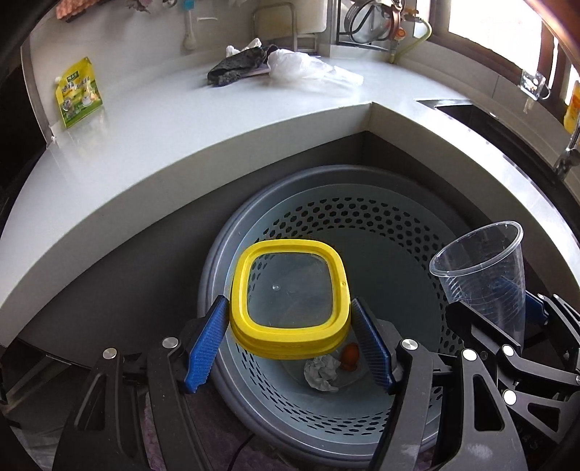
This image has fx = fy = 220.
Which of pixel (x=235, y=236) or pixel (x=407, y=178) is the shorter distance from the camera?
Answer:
pixel (x=235, y=236)
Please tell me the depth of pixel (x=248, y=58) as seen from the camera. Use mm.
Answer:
234 millimeters
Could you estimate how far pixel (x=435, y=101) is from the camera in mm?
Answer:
243 millimeters
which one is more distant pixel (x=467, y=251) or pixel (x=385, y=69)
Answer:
pixel (x=385, y=69)
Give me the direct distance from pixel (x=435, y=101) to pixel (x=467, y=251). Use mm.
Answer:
300 millimeters
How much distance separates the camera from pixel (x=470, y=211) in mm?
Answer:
167 millimeters
